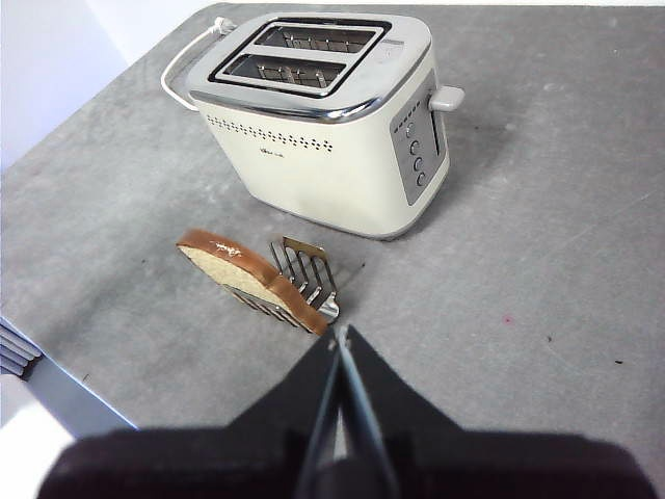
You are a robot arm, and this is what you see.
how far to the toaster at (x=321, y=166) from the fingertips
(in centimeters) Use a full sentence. Measured from the fingertips, the toaster at (x=321, y=166) is 33.6 cm away.
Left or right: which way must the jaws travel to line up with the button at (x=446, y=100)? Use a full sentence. To grasp the button at (x=446, y=100), the jaws have to slide right.
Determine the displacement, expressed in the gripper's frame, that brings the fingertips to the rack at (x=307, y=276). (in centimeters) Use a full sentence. The TCP reaches the rack at (x=307, y=276) after a tool-frame translation of 3.7 cm to the left, 14.4 cm down and 36.6 cm forward.
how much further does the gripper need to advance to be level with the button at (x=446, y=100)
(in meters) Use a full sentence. Along where the gripper points, the separation between its tips and the button at (x=446, y=100) is 0.339 m.
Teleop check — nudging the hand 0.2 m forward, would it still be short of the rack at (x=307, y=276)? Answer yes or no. yes
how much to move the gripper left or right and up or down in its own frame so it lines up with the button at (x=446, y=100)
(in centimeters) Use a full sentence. The sideways and vertical offset from the gripper's axis to the button at (x=446, y=100) is 9.5 cm to the right and 4.3 cm up.
